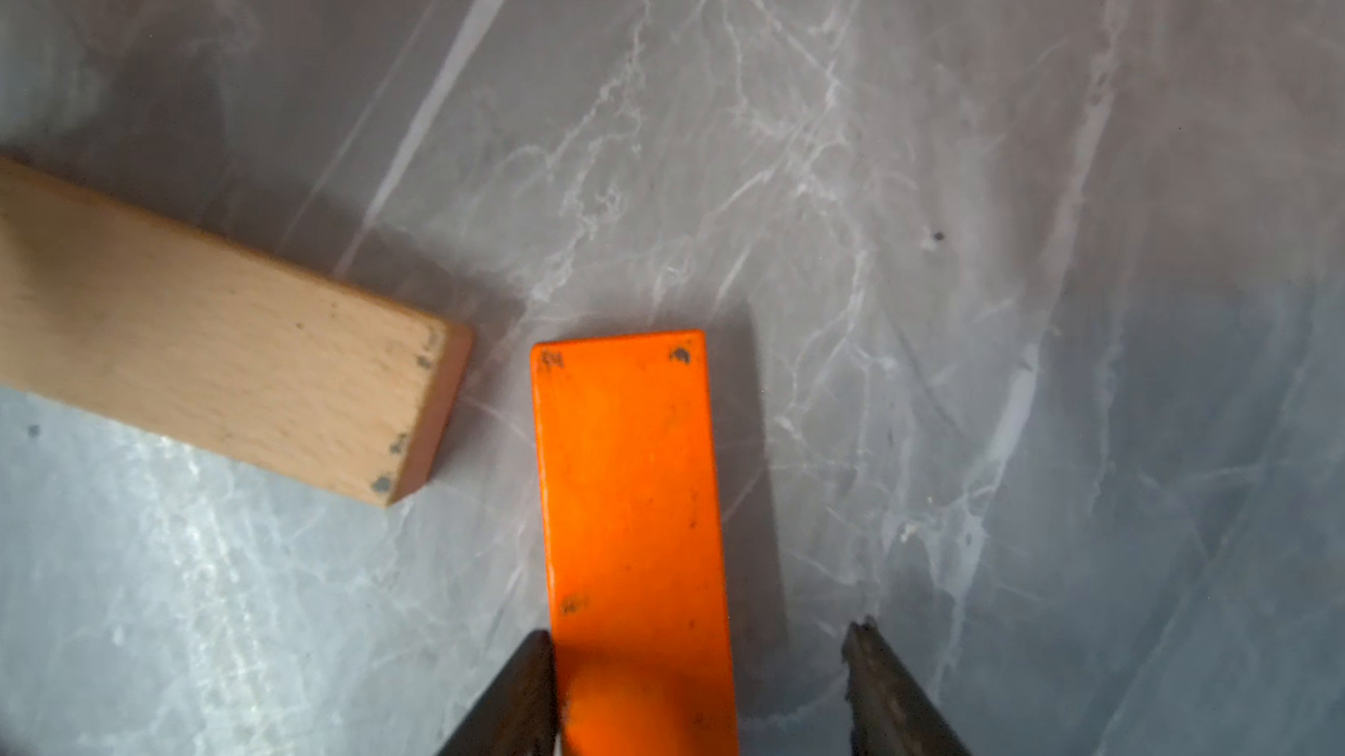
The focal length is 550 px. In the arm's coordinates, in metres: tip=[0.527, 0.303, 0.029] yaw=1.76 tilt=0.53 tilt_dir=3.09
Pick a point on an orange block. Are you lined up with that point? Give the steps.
Orange block: pixel (633, 504)
Going straight down, the gripper lands at: (708, 660)
Gap right in the image ~ -0.013 m
Gap up in the image ~ 0.025 m
Image right, in the arm's axes = (cos(yaw), sin(yaw)) = (cos(1.76), sin(1.76)) = (-0.188, 0.982)
Image up, in the arm's axes = (-sin(yaw), cos(yaw)) = (-0.982, -0.188)
Move = gap right * image right + gap up * image up = -0.013 * (-0.188, 0.982) + 0.025 * (-0.982, -0.188) = (-0.022, -0.017) m
Target = tip + move = (0.527, 0.303) + (-0.022, -0.017) = (0.505, 0.286) m
Length of the move = sqrt((-0.022)**2 + (-0.017)**2) = 0.028 m
Lined up (within 0.02 m)? 0.028 >= 0.02, so no
